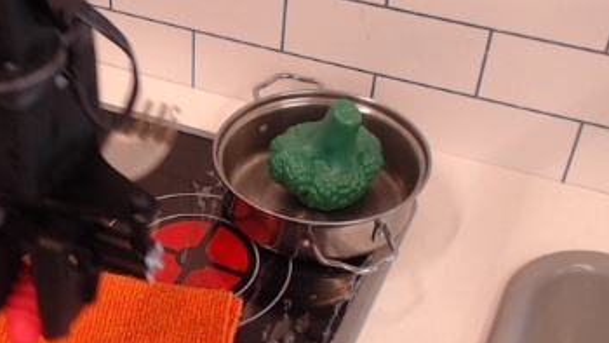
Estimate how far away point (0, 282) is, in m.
0.393
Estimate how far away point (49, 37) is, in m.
0.319
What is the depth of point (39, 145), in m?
0.331
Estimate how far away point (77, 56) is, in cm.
33.7
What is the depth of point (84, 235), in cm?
35.1
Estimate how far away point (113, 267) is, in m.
0.354
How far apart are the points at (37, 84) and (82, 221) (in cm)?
5.5
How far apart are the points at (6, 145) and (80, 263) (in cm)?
4.9
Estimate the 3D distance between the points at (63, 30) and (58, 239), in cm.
7.2
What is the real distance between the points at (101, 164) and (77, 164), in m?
0.008
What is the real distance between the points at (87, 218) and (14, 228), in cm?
3.1
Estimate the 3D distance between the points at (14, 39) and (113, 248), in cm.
8.0
